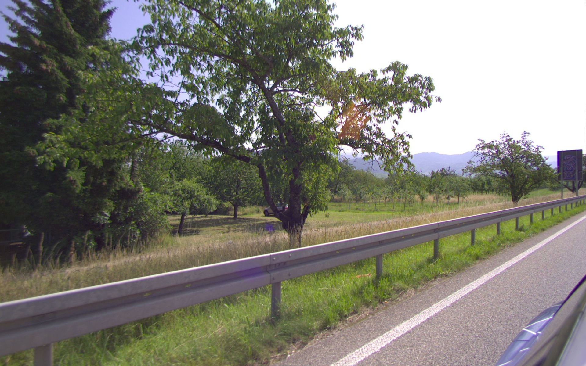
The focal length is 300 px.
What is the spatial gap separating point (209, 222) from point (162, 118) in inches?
850

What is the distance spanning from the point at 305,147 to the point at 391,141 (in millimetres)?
3995

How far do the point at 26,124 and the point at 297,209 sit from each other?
13.6 meters

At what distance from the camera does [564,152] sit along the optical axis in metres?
27.3

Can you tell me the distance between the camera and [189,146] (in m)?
8.29

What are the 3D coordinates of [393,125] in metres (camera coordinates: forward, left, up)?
(10.39, -3.57, 1.78)

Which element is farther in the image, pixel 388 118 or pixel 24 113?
pixel 24 113

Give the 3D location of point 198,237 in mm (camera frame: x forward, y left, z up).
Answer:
(19044, 5679, -3516)

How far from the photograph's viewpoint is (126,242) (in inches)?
591

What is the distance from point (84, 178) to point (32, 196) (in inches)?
78.2

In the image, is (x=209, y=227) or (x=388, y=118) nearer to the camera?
(x=388, y=118)

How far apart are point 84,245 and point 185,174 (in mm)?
27929

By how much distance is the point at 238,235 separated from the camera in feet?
63.3

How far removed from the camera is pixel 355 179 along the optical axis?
248 feet

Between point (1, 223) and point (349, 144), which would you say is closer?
point (349, 144)

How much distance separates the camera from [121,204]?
596 inches

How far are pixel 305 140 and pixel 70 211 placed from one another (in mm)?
12178

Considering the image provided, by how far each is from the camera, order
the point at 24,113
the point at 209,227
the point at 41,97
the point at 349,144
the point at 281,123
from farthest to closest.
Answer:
1. the point at 209,227
2. the point at 24,113
3. the point at 41,97
4. the point at 349,144
5. the point at 281,123

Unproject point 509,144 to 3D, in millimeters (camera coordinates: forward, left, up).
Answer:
(27032, -19646, 2996)

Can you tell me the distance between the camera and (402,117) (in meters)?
10.4

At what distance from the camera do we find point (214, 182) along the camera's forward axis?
89.6ft

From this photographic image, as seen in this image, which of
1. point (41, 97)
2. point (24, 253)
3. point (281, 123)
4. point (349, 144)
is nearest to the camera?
point (281, 123)

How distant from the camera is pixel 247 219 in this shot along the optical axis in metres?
28.5
